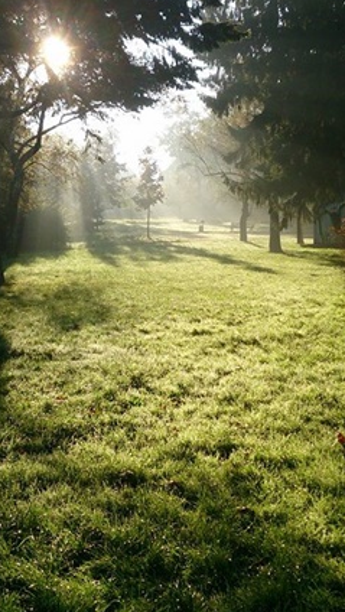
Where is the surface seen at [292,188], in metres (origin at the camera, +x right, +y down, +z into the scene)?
(5.68, -5.59, 22.31)

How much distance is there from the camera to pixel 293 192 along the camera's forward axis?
22670mm

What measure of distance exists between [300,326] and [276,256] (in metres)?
17.6

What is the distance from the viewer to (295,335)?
26.9 ft

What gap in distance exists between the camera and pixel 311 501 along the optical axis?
134 inches

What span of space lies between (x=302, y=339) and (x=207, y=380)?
2.56 m

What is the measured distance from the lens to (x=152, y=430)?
4.58m

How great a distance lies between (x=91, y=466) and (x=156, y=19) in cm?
1154

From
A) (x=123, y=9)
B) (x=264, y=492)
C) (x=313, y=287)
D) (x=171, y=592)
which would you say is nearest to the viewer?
(x=171, y=592)

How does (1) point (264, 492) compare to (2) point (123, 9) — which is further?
(2) point (123, 9)

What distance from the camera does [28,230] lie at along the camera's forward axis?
30731 mm

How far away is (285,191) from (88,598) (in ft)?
72.3

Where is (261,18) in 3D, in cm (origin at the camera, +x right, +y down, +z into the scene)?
(445, -1433, 2314)

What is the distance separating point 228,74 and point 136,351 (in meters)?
25.9

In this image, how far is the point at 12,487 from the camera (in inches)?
142

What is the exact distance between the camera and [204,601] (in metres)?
2.52

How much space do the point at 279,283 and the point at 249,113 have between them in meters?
19.8

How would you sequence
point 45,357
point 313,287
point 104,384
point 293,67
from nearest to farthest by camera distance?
point 104,384 → point 45,357 → point 313,287 → point 293,67

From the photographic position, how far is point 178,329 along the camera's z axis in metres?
8.79

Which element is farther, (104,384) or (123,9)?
(123,9)

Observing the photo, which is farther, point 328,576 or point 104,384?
point 104,384

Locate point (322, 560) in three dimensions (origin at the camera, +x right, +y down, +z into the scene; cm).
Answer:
(86, 146, 277)

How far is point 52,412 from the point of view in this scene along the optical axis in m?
5.05
